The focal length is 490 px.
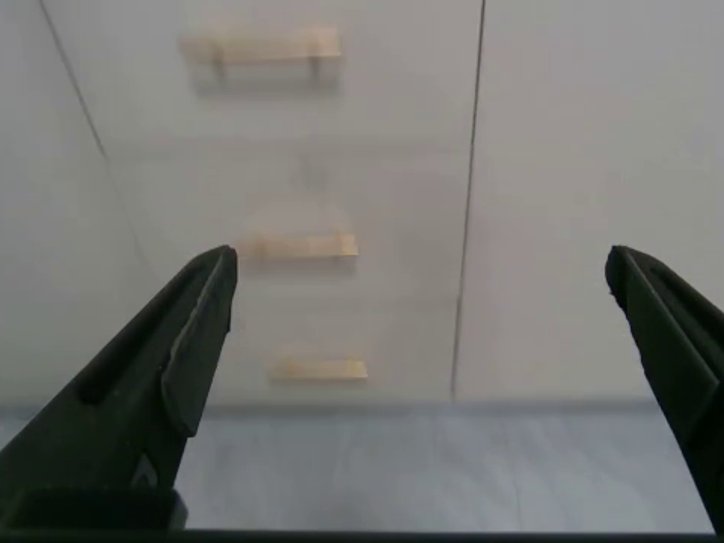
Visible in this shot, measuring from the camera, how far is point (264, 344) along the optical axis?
741 mm

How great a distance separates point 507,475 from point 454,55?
0.622 meters

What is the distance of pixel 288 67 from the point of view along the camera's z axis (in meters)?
0.472

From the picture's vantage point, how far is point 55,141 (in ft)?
1.764

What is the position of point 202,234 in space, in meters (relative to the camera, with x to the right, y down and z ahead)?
(-0.192, -0.045, 0.610)

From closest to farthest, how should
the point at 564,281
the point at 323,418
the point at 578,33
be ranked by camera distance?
1. the point at 578,33
2. the point at 564,281
3. the point at 323,418

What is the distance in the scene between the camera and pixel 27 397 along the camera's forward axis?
87.1 cm

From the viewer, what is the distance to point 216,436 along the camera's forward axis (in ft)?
2.797

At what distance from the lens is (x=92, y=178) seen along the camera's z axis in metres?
0.567

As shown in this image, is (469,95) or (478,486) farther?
(478,486)

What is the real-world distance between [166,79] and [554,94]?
377 mm

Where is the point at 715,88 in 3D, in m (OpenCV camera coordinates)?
(0.345, -0.179, 0.462)

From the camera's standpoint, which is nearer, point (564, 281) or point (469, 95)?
point (469, 95)

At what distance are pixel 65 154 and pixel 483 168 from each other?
45.1 centimetres

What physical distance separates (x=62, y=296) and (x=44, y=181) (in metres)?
0.191

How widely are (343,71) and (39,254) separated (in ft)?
1.505

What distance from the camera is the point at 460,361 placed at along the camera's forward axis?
2.457ft

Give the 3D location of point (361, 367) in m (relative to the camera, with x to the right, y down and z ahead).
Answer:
(-0.001, 0.147, 0.763)

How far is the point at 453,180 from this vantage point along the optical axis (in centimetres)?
54.2

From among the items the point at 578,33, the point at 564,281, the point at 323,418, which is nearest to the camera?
the point at 578,33

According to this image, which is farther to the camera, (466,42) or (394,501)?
(394,501)

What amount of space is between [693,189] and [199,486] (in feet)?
2.628

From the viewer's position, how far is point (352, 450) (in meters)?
0.815
